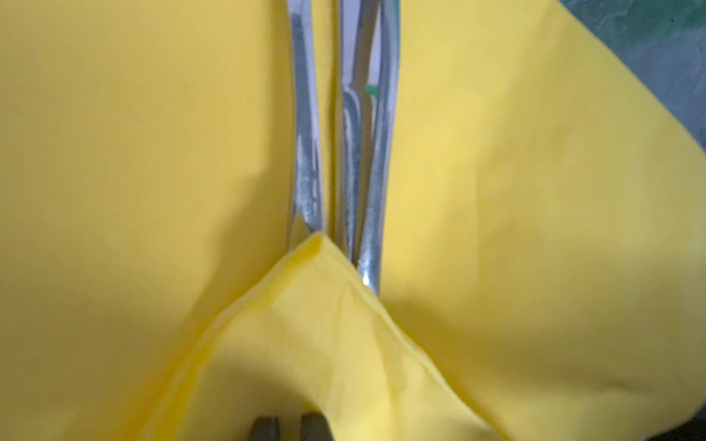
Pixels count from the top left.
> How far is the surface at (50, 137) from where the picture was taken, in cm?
About 6.0 centimetres from the camera.
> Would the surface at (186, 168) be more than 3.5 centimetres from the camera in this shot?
Yes
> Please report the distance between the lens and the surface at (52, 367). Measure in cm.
Looks like 6.9 centimetres.
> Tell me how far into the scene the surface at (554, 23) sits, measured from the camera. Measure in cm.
Approximately 12.7 centimetres.
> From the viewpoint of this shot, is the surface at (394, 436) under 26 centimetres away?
Yes
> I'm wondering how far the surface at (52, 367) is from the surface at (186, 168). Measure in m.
Roughly 0.043 metres in a straight line.
